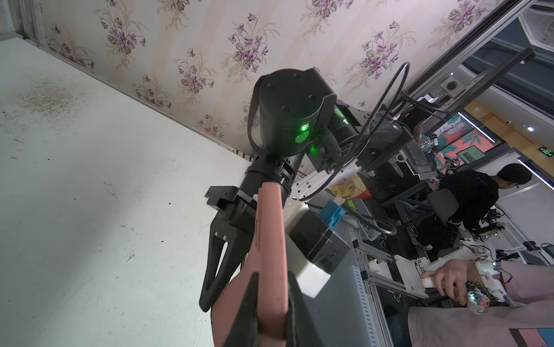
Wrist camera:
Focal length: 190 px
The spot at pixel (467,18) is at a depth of 0.52 meters.
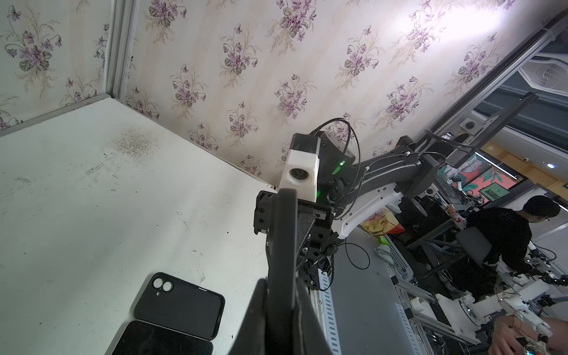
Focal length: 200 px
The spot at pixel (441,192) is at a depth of 0.70 meters.
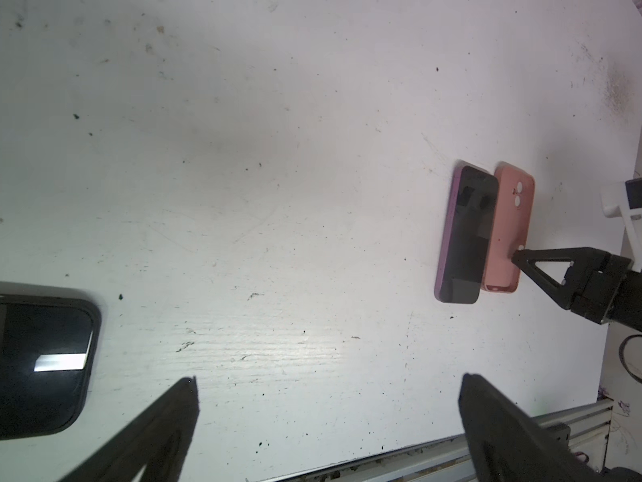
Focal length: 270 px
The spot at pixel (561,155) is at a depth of 0.40 meters.
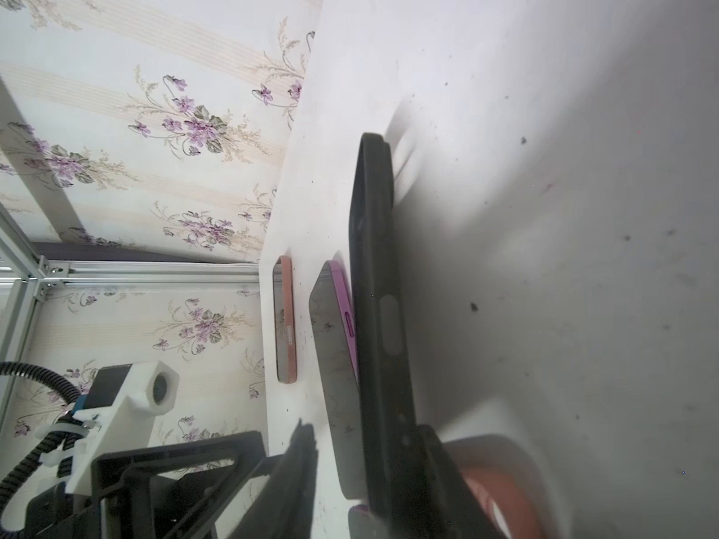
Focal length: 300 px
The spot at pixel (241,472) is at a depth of 0.16 meters.
